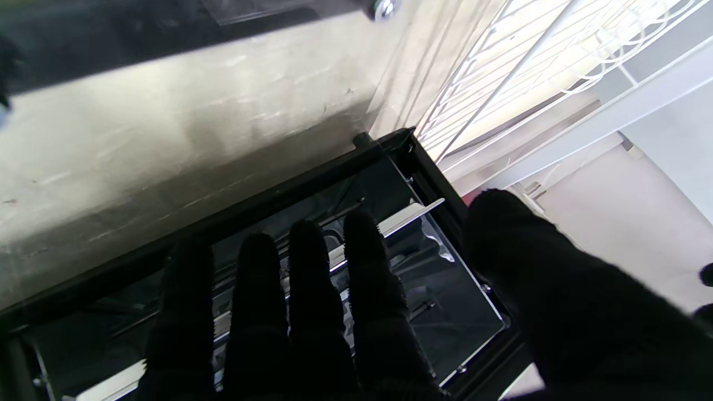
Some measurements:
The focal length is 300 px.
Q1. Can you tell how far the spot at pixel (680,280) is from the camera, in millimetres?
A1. Looks like 590 mm.

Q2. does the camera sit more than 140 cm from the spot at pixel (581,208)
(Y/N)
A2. N

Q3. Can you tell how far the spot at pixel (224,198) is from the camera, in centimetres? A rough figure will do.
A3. The depth is 22 cm.

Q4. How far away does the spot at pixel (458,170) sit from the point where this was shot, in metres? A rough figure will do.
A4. It's 0.62 m away.

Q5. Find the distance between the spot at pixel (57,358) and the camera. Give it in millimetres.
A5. The depth is 145 mm.

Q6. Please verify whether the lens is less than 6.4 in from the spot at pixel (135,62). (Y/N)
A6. Y

